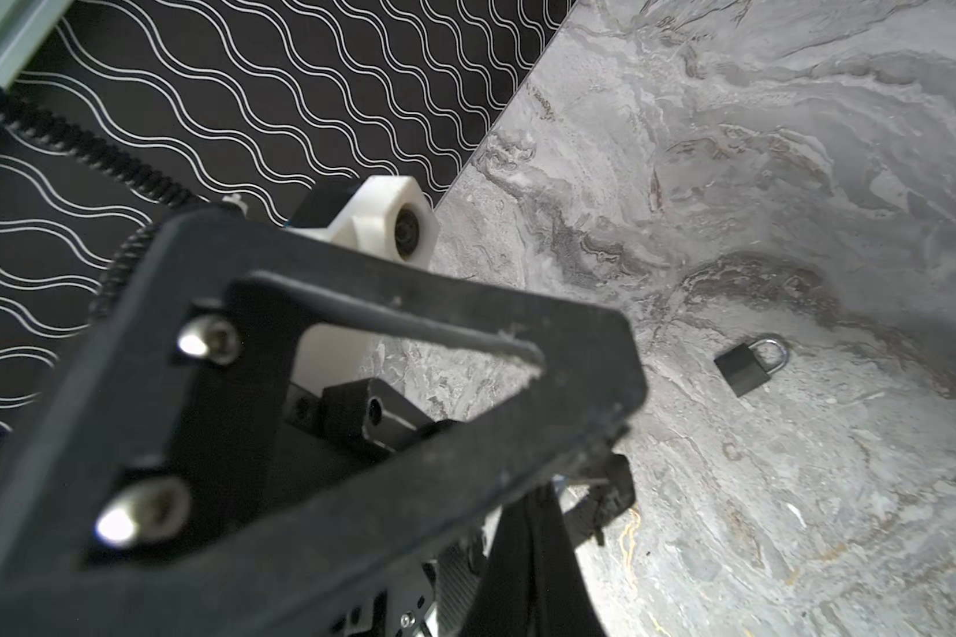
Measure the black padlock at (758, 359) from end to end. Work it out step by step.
Actual span ≈ 5.4 cm
Opposite edges: (725, 378), (784, 345)
Span in pixels = sqrt((784 - 725)^2 + (378 - 345)^2) = 68 px
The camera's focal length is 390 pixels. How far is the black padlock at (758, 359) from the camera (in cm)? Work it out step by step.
Depth = focal length * actual span / span in pixels = 390 * 5.4 / 68 = 31.0 cm
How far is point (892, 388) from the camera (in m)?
0.27
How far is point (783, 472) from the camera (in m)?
0.28
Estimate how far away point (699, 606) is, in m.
0.28
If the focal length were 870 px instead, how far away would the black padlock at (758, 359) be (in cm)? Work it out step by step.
Depth = focal length * actual span / span in pixels = 870 * 5.4 / 68 = 69.1 cm
